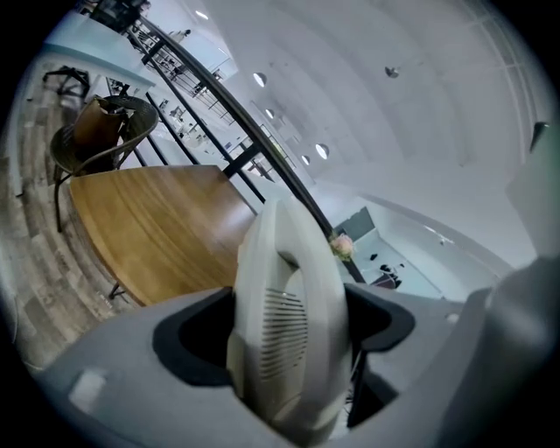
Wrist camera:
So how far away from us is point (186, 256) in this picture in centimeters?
26.9cm.
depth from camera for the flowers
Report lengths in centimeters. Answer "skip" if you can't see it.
70.7cm.
